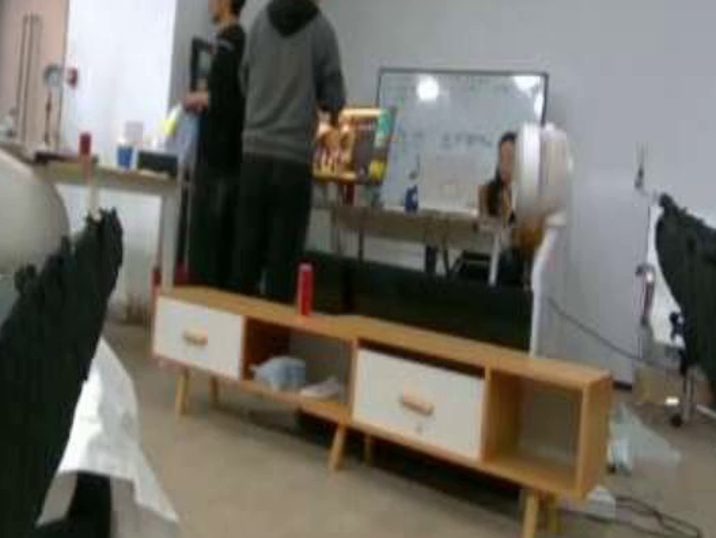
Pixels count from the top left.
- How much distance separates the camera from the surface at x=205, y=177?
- The depth is 3432 mm.
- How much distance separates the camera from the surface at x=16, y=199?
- The depth is 2847 mm.
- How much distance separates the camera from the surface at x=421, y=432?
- The depth is 2048 mm.
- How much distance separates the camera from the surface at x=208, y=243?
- The depth is 3442 mm.
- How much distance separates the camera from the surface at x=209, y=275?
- The depth is 3463 mm.
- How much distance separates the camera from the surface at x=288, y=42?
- The depth is 3038 mm.
